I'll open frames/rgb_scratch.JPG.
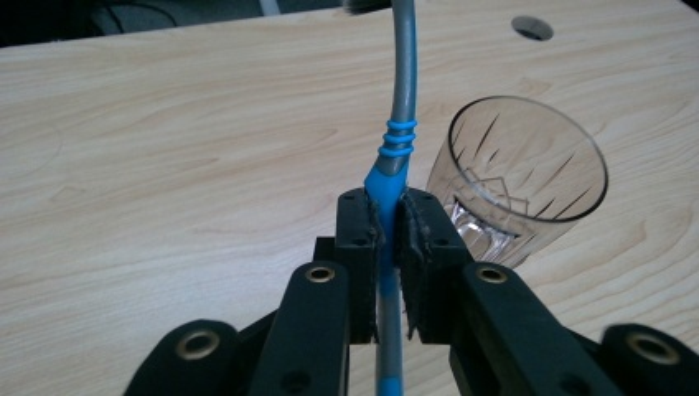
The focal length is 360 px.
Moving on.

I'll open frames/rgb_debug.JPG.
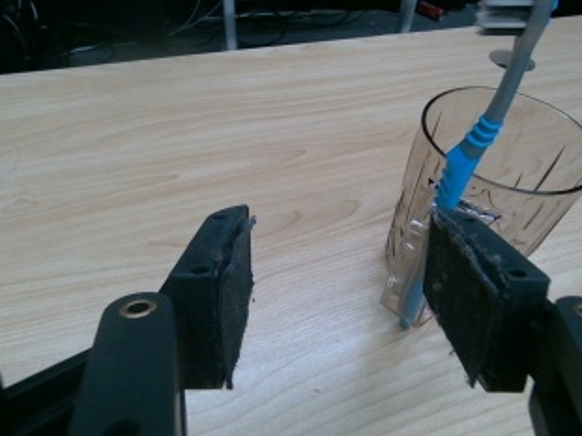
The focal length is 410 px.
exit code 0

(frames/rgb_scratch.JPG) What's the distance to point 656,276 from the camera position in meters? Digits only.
0.26
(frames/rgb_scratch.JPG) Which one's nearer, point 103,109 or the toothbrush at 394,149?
toothbrush at 394,149
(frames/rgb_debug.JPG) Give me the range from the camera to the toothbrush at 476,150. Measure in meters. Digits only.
0.14
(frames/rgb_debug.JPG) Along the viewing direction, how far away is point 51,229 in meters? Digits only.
0.26
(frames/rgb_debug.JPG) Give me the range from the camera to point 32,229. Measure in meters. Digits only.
0.26
